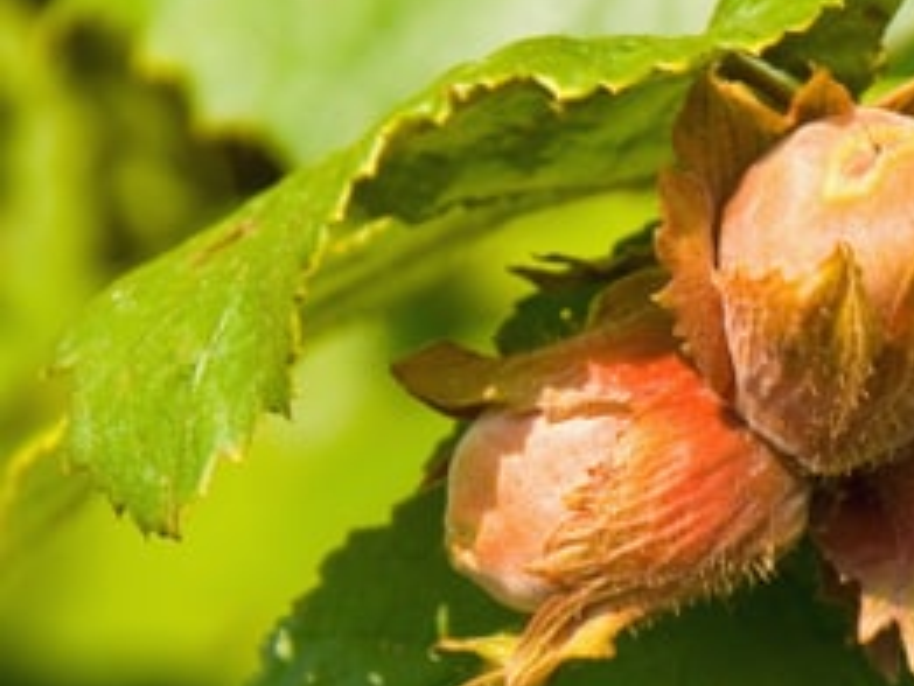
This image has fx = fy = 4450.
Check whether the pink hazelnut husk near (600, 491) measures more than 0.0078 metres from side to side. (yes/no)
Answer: yes
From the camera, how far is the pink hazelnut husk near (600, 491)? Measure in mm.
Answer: 243
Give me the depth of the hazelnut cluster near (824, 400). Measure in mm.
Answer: 238
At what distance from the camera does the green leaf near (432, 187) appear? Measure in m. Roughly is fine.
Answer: 0.26
